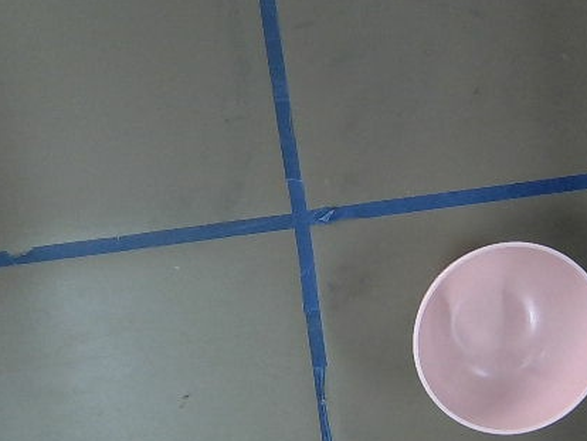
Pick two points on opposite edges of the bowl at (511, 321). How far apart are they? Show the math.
Actual span ~ 11.9 cm
Opposite edges: (510, 243), (510, 433)
Apparent span = 433 - 243 = 190 px
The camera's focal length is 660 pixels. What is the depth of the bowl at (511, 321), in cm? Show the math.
Depth = focal length * actual span / apparent span = 660 * 11.9 / 190 = 41.3 cm
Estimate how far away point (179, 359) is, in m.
0.44
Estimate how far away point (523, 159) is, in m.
0.43
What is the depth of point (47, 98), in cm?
40.7
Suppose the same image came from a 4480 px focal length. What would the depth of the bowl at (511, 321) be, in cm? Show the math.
Depth = focal length * actual span / apparent span = 4480 * 11.9 / 190 = 280.6 cm
